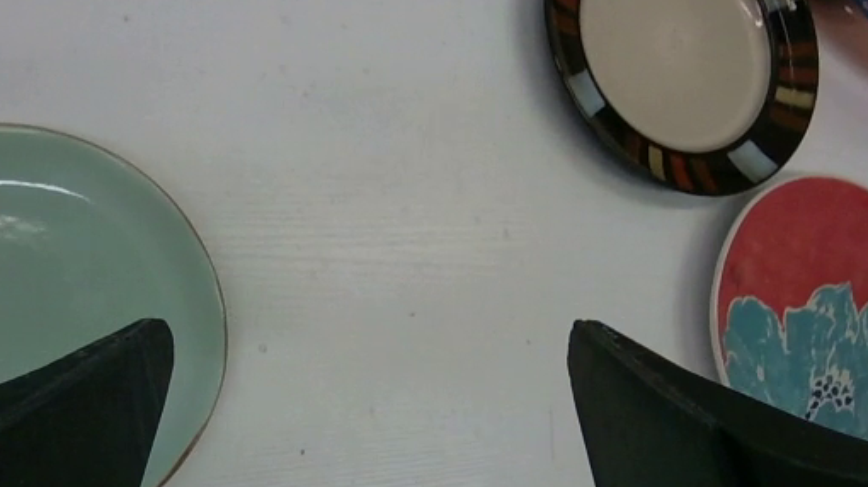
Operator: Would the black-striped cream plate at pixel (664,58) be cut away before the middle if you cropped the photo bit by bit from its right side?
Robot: Yes.
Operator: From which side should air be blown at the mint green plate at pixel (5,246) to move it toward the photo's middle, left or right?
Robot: Left.
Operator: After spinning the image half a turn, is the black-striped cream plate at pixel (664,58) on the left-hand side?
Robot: Yes.
